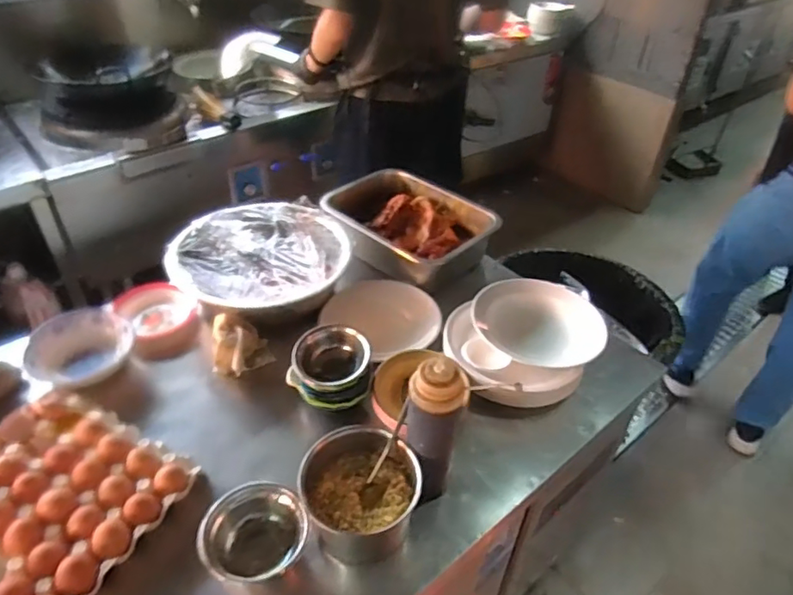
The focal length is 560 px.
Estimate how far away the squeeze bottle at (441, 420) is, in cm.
73.8
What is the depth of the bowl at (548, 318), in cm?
100.4
